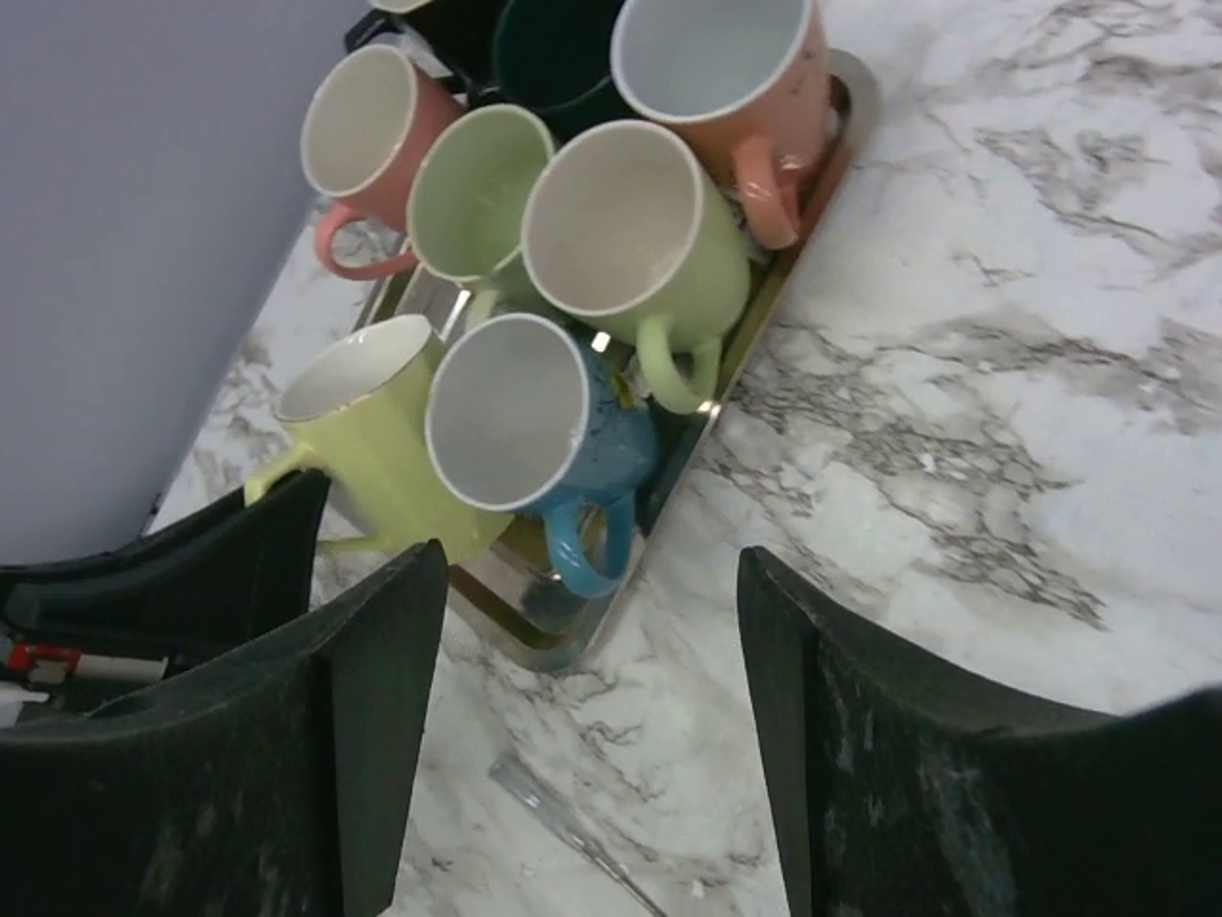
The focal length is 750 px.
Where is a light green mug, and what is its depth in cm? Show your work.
Location: (634, 247)
Edges: (552, 162), (732, 328)
Apparent span = sqrt((732 - 552)^2 + (328 - 162)^2) = 245 px
Real span: about 11.0 cm
Distance = focal length * real span / apparent span = 750 * 11.0 / 245 = 33.7 cm
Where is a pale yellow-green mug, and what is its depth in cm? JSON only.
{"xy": [350, 411], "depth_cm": 31.4}
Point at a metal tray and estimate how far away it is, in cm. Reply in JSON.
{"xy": [506, 593], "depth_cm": 42.0}
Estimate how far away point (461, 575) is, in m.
0.43
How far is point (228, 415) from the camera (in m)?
0.56
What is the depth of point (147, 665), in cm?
26.6
